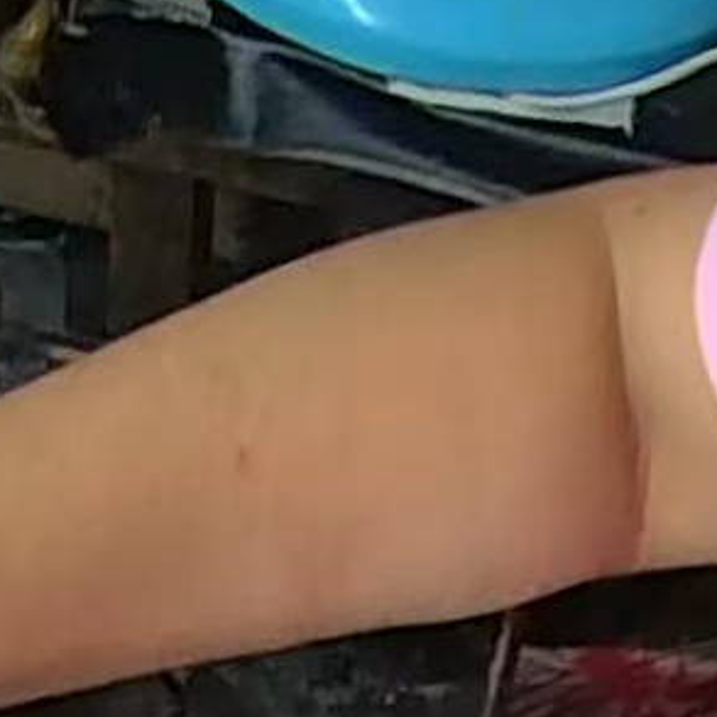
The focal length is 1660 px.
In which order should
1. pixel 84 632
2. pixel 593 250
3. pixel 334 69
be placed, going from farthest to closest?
pixel 334 69, pixel 593 250, pixel 84 632

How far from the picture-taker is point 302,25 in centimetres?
68.7

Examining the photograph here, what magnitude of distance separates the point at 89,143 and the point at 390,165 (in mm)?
148

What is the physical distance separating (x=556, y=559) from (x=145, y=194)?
0.456 meters

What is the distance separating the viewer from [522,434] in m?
0.345

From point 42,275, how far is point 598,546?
0.716 meters

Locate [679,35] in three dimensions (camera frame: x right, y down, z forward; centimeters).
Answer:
(13.4, -13.5, 69.9)

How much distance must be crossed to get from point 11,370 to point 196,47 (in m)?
0.321

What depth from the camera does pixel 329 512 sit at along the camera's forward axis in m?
0.330

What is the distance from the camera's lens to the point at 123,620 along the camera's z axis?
312 millimetres

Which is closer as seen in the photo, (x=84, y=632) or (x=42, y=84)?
(x=84, y=632)

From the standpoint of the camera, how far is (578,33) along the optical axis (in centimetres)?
68.1

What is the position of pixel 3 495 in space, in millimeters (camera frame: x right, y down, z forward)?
(-63, 24, 294)

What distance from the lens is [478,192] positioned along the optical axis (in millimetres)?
706

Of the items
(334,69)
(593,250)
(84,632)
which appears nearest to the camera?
(84,632)

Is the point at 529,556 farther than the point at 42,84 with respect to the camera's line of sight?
No

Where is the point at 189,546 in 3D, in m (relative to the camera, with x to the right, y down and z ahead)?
(-0.032, 0.036, 0.315)

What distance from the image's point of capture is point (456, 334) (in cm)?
33.6

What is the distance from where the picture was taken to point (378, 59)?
0.685 meters

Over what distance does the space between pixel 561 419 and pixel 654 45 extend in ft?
1.252

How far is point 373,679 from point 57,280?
706mm

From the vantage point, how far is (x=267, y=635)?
339 mm
